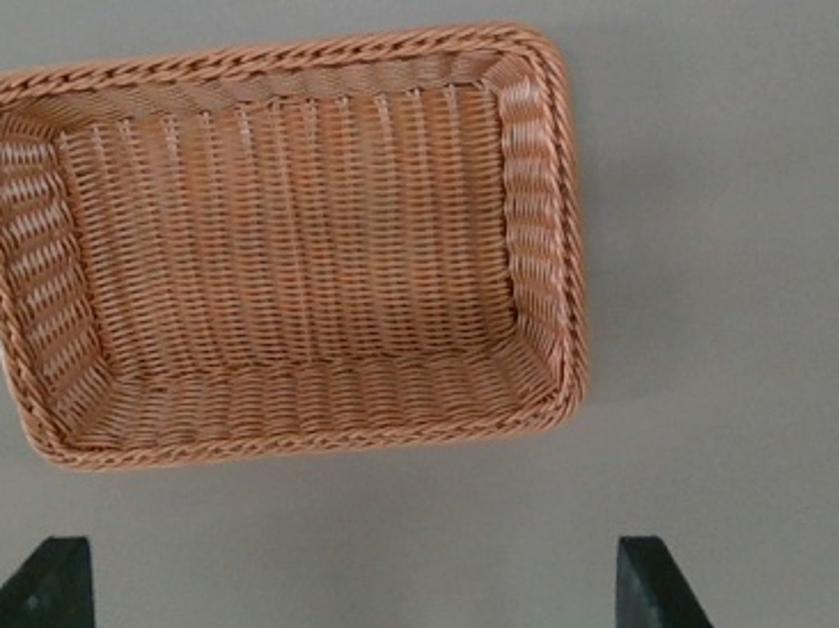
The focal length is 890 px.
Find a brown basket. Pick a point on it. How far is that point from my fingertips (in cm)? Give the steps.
Where the fingertips would meet: pixel (357, 556), depth ≈ 16.4 cm
Brown basket: pixel (306, 246), depth ≈ 56.5 cm
Ahead = object depth - fingertip depth = 56.5 - 16.4 = 40.1 cm
Right of the fingertips ≈ -5.7 cm
Down from the fingertips ≈ -4.6 cm
Total distance = sqrt(ahead^2 + right^2 + down^2) = sqrt(40.1^2 + (-5.7)^2 + (-4.6)^2) = 40.8 cm
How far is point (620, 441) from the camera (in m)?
0.602
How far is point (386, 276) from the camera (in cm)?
57.0
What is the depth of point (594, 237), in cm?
56.9
